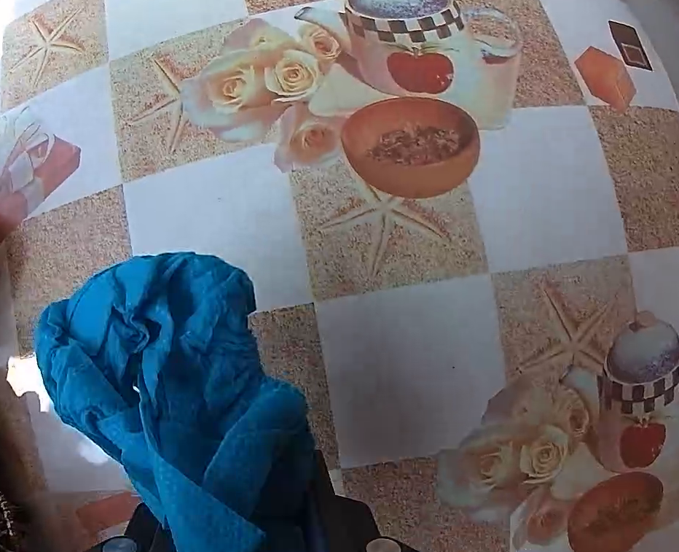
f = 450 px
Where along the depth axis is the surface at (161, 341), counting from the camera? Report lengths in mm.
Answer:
approx. 90 mm
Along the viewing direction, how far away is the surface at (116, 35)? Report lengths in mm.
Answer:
approx. 200 mm
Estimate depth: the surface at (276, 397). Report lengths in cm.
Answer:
approx. 9.4 cm
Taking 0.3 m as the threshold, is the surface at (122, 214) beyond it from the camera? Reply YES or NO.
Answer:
NO
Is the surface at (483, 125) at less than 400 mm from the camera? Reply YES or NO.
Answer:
YES
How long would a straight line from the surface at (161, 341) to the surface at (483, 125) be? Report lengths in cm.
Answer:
approx. 16.8 cm
